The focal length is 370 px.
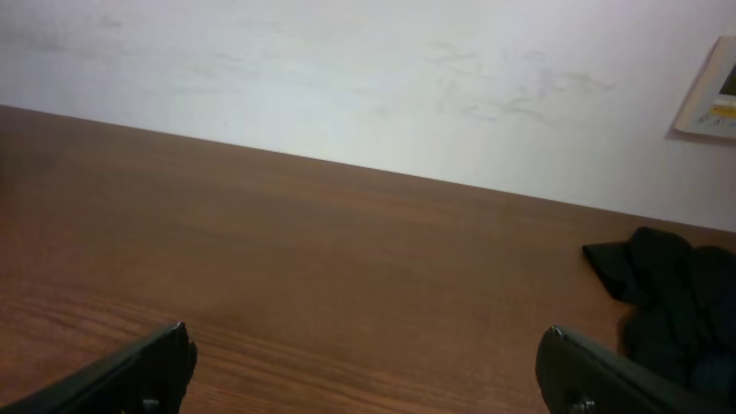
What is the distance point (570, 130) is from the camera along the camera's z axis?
556 millimetres

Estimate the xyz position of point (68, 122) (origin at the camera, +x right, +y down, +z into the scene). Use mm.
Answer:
(-531, -149, 662)

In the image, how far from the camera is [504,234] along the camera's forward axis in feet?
1.625

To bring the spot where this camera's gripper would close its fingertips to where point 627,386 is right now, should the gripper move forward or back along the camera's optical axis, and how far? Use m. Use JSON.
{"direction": "back", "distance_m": 0.030}

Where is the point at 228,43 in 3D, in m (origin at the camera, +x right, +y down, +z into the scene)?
(-0.214, -0.254, 0.581)

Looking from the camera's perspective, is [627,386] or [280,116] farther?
[280,116]

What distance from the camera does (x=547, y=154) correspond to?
577mm

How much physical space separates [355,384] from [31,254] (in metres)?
0.338

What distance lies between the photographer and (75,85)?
2.151 ft

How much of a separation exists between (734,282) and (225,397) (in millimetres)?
516

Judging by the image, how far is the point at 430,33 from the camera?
52.9 centimetres

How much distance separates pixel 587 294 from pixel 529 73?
31.4cm

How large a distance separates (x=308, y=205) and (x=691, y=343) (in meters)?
0.428

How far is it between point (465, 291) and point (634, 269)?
0.216 meters

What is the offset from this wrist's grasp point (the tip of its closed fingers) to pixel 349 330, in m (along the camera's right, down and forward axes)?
(-0.013, 0.073, 0.227)

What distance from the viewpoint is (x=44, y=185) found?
0.473 m

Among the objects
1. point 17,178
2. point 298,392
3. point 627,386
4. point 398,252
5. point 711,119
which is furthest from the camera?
point 711,119

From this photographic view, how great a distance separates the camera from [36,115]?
679 mm

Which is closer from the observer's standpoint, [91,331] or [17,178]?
[91,331]

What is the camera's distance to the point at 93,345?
0.280 meters

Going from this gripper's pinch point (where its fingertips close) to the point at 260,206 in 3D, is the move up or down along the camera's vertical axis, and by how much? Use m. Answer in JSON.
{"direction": "up", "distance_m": 0.034}

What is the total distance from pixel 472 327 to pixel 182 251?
0.986 ft

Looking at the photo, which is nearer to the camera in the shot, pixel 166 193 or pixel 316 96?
pixel 166 193

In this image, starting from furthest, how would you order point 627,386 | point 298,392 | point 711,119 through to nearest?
point 711,119
point 298,392
point 627,386

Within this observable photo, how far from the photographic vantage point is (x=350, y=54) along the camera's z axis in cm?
55.9

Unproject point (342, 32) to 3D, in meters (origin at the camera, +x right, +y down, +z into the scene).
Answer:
(-0.033, -0.255, 0.548)

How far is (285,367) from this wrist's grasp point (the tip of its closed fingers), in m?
0.216
